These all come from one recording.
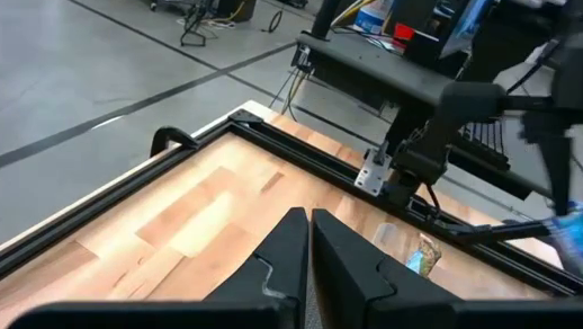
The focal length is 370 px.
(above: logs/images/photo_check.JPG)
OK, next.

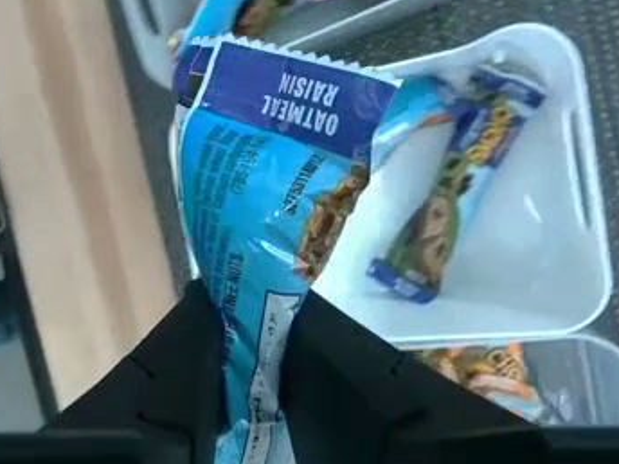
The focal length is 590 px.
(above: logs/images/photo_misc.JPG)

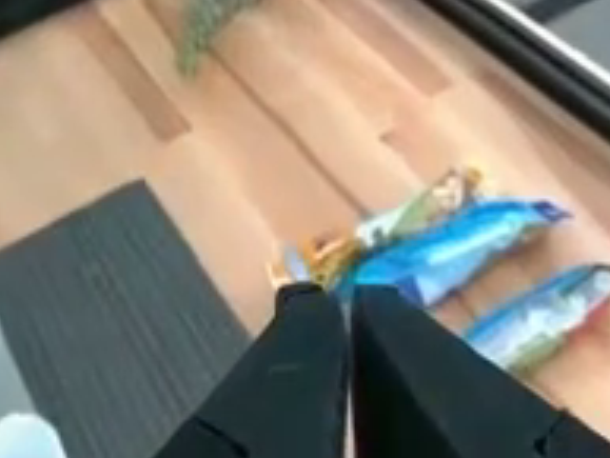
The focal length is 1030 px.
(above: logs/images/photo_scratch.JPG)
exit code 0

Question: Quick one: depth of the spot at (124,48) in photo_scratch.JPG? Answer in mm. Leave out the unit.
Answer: 740

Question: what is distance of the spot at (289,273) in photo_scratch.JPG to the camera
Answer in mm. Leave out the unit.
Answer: 556

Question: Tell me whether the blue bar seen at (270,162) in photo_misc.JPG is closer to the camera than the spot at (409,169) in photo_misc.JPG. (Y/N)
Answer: Y

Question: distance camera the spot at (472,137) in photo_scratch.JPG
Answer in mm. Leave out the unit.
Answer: 608

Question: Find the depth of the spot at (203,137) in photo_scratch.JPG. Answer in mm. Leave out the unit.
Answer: 654

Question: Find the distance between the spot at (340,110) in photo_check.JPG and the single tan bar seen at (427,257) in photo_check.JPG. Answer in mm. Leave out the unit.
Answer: 2838

